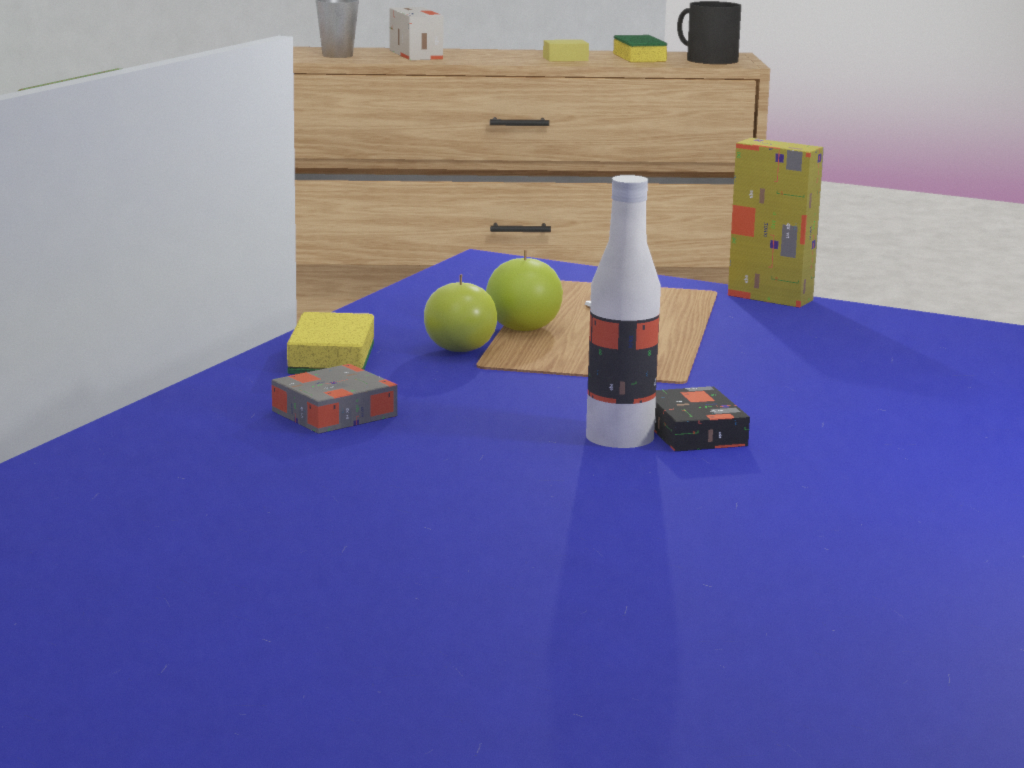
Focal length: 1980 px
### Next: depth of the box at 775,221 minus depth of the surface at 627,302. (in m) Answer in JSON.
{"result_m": 0.48}

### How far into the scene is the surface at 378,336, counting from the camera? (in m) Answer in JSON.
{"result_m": 2.03}

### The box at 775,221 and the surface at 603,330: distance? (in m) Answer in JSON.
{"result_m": 0.52}

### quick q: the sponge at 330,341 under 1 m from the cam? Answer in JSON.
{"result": false}

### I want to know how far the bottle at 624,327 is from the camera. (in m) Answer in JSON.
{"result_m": 1.69}

